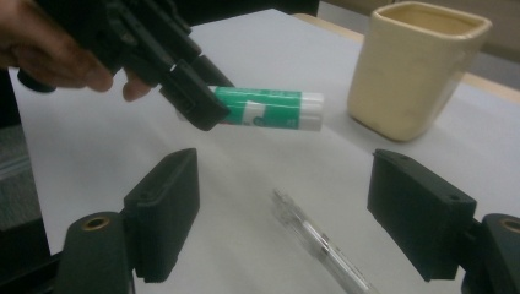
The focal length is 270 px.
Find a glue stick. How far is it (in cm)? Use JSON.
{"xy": [270, 110], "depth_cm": 16.6}
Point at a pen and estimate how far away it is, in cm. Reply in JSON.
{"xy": [319, 240], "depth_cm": 19.0}
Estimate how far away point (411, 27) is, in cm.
21.6
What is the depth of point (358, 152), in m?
0.267
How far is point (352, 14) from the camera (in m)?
1.498
